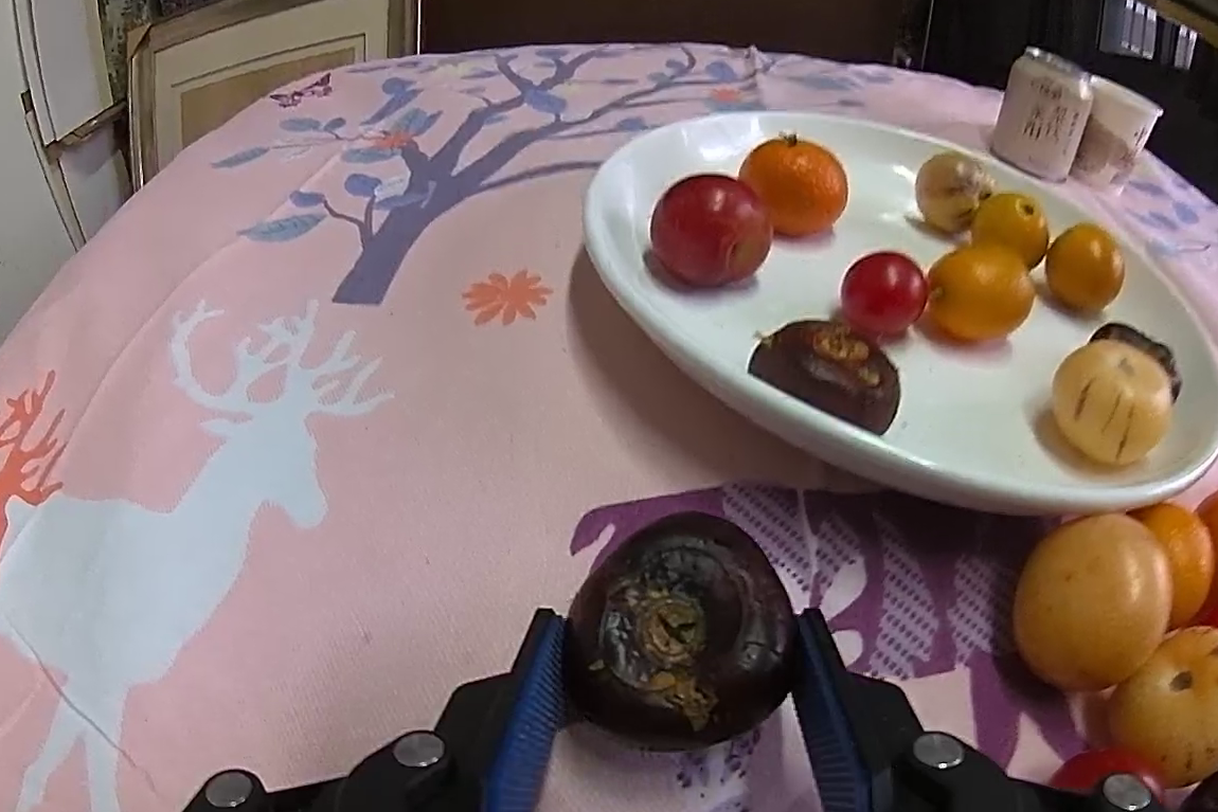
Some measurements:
Q1. I'm wondering whether the dark wrinkled fruit at 682,628 is less wide than 2 centimeters.
A1. nope

Q2. distance the round yellow-orange fruit at 1094,594 and the paper cup at 1117,130
Give it in centimetres.
A2. approximately 43.3 centimeters

Q3. depth check: the dark wrinkled fruit at 682,628 vs the white plate at 970,436, which is farther
A3. the white plate

